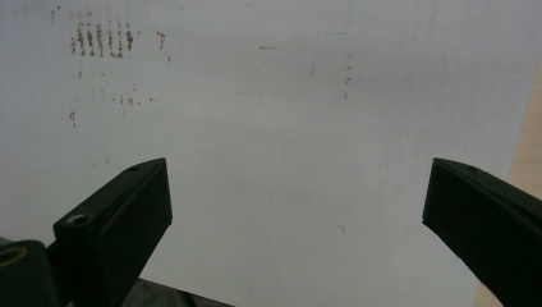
Please determine how far apart the spot at pixel (123, 85) and the spot at pixel (23, 31) are. Use cm.

approx 12.9 centimetres

From where the camera stands, is the spot at pixel (258, 236) or the spot at pixel (426, 83) closer?

The spot at pixel (426, 83), it seems.

Tell me the distance from the viewpoint to the spot at pixel (23, 31). Use cm.

Close to 27.9 centimetres.

